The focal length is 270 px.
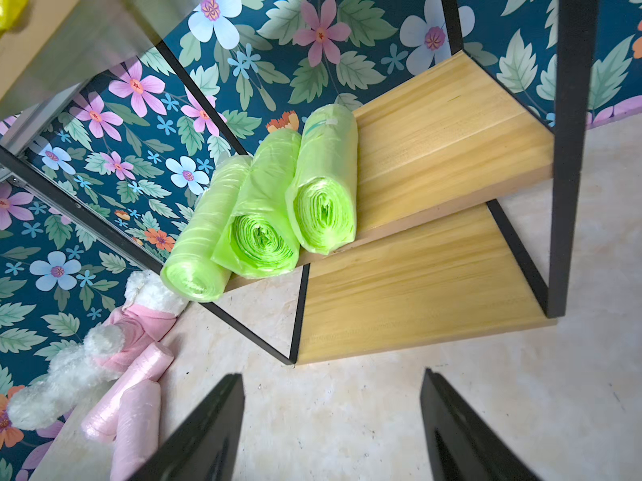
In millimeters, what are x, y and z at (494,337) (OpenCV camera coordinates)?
(169, 88, 263)

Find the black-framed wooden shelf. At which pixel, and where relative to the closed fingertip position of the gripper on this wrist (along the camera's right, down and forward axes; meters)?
(447, 124), offset (0.097, -0.134, 0.113)

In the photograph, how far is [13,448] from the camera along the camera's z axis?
545 mm

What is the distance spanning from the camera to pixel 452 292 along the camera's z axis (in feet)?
0.987

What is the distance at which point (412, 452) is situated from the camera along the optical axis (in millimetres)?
242

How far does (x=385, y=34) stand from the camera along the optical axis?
0.347 m

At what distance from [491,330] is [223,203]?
0.898 ft

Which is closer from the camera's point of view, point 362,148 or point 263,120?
point 362,148

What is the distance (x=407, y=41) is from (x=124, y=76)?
17.42 inches

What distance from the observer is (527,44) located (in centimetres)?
33.0

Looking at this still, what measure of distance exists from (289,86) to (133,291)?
0.454 m

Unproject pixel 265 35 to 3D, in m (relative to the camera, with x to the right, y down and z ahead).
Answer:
(-0.077, -0.266, 0.369)

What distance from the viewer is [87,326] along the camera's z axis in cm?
67.4

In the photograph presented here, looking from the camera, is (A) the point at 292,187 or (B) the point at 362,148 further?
(B) the point at 362,148

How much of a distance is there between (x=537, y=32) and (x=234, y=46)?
395mm

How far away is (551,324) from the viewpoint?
0.244 m

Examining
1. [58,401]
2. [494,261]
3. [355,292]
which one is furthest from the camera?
[58,401]

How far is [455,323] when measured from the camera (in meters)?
0.279
